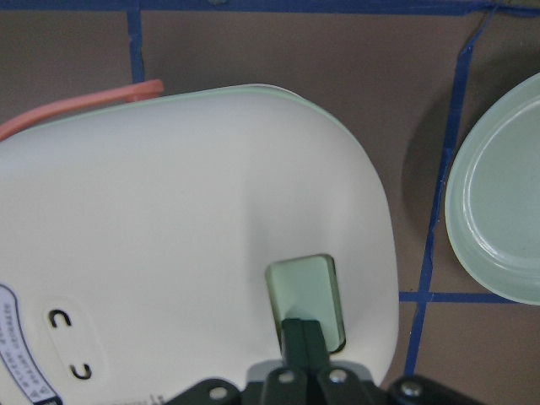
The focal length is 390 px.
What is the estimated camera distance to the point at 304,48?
11.42 inches

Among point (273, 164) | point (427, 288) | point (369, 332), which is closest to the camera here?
point (273, 164)

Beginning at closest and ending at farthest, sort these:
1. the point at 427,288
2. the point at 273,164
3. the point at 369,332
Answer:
the point at 273,164, the point at 369,332, the point at 427,288

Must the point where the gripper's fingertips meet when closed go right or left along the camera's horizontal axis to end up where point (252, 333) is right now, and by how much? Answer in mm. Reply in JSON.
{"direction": "left", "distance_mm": 20}

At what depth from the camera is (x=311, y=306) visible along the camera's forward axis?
14.9cm

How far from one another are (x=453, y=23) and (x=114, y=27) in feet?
0.82

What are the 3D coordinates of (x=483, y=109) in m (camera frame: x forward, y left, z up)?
(0.302, -0.162, 0.070)

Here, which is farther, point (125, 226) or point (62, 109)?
point (62, 109)

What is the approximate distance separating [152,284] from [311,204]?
67 millimetres

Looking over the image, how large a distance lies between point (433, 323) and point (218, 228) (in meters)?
0.30

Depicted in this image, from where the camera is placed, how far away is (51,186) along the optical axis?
0.14m

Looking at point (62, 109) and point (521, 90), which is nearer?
point (62, 109)

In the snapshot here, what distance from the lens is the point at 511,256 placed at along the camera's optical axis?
0.34 metres

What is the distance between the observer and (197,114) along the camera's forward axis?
139 millimetres

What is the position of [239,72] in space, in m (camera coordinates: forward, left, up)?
(0.296, 0.027, 0.096)

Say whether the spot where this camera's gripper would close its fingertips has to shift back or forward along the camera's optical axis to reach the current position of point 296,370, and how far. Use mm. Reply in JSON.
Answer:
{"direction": "back", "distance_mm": 43}

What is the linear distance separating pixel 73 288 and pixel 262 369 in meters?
0.08

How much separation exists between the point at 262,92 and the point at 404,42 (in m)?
0.19

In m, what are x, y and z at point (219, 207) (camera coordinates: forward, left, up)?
(0.139, 0.020, -0.003)

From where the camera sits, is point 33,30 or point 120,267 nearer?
point 120,267

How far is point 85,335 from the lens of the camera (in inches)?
6.03

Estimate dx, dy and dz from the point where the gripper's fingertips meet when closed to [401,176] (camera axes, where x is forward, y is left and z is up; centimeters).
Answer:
(16.1, -9.3, 7.9)

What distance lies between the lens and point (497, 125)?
0.29 meters

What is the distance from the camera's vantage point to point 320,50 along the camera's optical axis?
29.0 centimetres

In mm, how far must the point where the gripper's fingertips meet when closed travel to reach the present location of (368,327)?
28

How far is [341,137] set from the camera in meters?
0.15

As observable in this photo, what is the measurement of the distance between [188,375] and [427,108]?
0.26 metres
